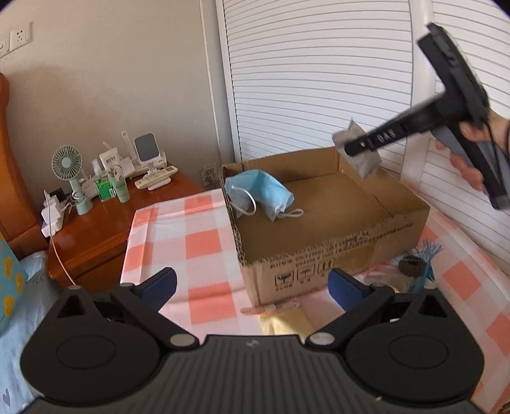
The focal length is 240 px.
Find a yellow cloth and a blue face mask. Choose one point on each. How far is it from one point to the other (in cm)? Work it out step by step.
Yellow cloth: pixel (291, 321), depth ≈ 22.2 cm
Blue face mask: pixel (252, 183), depth ≈ 37.8 cm
Offset across the image ≈ 16.3 cm
Depth offset = 37.8 - 22.2 = 15.6 cm
Distance = √(offset across the image² + depth offset²) = √(16.3² + 15.6²) = 22.6 cm
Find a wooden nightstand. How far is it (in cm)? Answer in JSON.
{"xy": [91, 243], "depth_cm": 48.0}
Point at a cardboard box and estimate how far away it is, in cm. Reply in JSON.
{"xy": [356, 223], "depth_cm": 33.9}
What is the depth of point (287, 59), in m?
0.614
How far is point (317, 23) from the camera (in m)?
0.463
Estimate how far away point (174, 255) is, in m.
0.351
